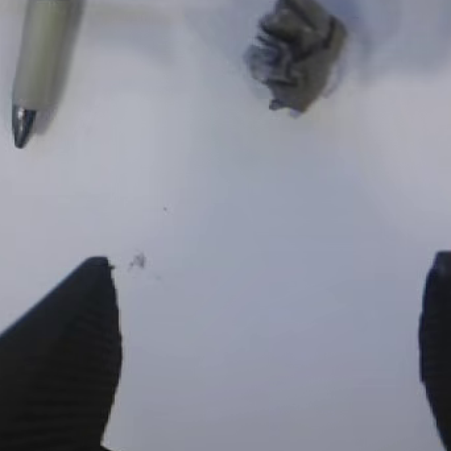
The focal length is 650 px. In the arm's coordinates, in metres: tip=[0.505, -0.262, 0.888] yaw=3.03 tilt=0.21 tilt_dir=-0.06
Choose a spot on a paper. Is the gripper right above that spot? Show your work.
Paper: pixel (298, 46)
Where the gripper would land: (319, 102)
Error right in the picture ≈ -0.004 m
Error up in the picture ≈ 0.025 m
Picture right, in the arm's axes = (cos(yaw), sin(yaw)) = (cos(3.03), sin(3.03)) = (-0.994, 0.111)
Picture up, in the arm's axes = (-sin(yaw), cos(yaw)) = (-0.111, -0.994)
Move = error right · picture right + error up · picture up = -0.004 · (-0.994, 0.111) + 0.025 · (-0.111, -0.994) = (0.001, -0.025) m
New position = tip + move = (0.505, -0.262) + (0.001, -0.025) = (0.506, -0.287) m
Length of the move = √(0.001² + (-0.025)²) = 0.025 m
Lined up (within 0.02 m)? 0.025 ≥ 0.02, so no
